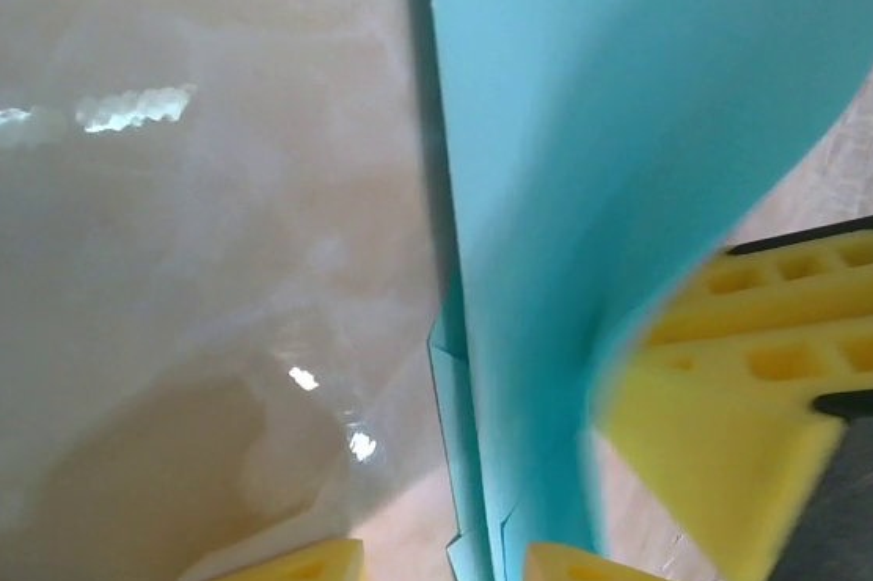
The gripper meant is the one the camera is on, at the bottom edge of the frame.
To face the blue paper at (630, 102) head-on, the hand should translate 3cm right and 6cm up.
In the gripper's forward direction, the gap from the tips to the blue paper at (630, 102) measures 5cm.
